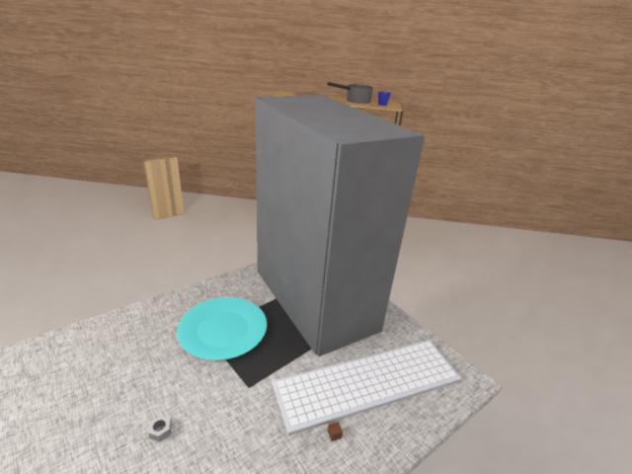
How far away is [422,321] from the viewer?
2271mm

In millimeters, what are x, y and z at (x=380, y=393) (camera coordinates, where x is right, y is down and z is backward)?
(145, 352, -853)

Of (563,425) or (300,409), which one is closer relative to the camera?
(300,409)

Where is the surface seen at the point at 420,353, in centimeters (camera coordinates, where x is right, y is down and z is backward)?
(26.5, 29.5, -96.5)

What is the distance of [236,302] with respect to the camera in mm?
1083

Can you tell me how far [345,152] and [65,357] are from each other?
807 millimetres

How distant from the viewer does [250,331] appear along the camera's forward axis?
3.281ft

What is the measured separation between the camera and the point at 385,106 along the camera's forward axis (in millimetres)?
2503

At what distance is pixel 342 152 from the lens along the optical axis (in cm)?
68.3

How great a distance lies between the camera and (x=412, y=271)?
2.715m

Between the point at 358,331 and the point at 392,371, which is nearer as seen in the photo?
the point at 392,371

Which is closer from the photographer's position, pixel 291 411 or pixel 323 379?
pixel 291 411

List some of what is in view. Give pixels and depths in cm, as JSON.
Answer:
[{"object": "plate", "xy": [221, 328], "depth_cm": 100.6}, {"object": "nut", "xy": [158, 424], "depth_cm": 76.4}, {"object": "keyboard", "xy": [360, 385], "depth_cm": 86.8}]

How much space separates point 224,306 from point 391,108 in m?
1.888

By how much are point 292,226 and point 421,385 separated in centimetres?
47.8

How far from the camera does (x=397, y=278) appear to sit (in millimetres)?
2621

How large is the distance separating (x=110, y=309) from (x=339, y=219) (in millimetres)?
1925

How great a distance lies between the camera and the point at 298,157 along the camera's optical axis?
81.8cm
